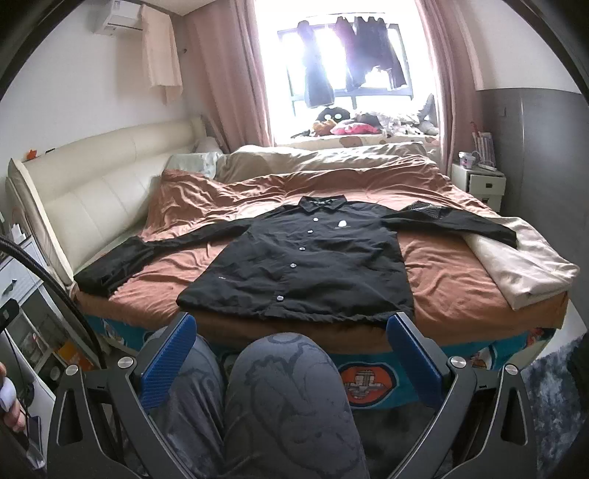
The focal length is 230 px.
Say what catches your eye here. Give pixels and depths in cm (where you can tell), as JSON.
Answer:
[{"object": "black button-up shirt", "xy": [306, 262], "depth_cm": 51.0}, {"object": "cream folded blanket", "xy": [526, 265]}, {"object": "rust-brown duvet", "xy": [453, 280], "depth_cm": 38.8}]

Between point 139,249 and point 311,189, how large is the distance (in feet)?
2.847

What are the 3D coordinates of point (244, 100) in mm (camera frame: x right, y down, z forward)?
(-445, -1332, 1744)

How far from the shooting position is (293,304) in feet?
1.297

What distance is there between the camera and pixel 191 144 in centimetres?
182.2

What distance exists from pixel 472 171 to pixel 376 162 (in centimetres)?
79.7

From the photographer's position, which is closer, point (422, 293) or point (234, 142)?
point (422, 293)

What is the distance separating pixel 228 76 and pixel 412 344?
91.73 inches

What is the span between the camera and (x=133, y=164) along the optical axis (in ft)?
3.979

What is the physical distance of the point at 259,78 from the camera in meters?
1.642

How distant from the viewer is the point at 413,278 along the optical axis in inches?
16.55

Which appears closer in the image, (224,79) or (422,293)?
(422,293)

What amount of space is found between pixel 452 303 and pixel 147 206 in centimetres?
162.8

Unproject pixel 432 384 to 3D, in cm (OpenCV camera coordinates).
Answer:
(5.3, 5.2, 6.5)

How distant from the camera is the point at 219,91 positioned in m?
1.710

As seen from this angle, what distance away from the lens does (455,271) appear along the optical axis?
407 millimetres

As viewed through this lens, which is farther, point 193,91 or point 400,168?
point 193,91

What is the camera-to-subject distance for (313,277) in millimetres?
451
